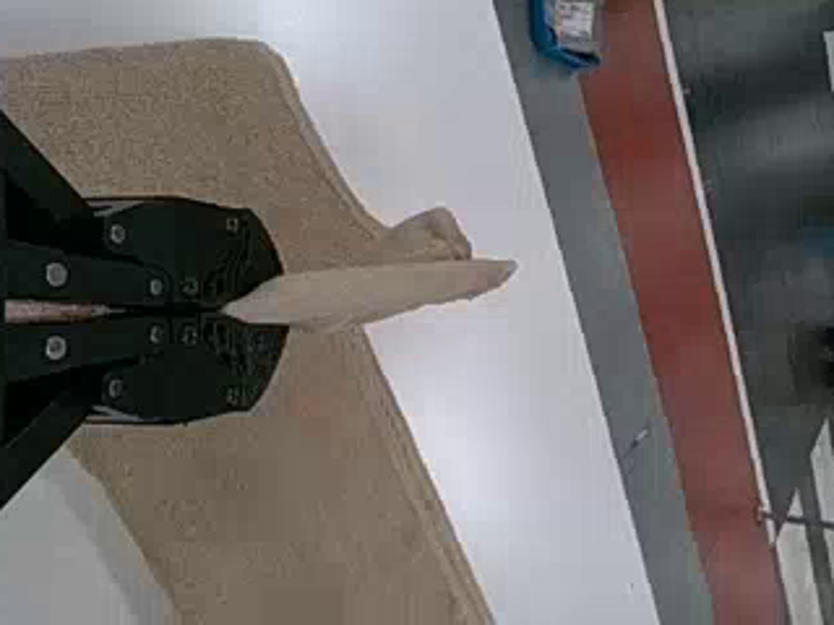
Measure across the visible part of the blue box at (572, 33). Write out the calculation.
Actual size ≈ 23.4 cm
Edges: (532, 33), (598, 33)
Apparent size = 598 − 532 = 66 px
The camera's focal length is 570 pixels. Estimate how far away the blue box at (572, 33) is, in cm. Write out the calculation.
Depth = focal length × actual size / apparent size = 570 × 23.4 / 66 = 202.1 cm
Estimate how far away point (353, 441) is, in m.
0.365
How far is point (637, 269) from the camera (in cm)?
245.5
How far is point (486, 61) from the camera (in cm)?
49.0
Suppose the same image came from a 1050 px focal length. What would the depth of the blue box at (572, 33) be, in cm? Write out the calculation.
Depth = focal length × actual size / apparent size = 1050 × 23.4 / 66 = 372.3 cm
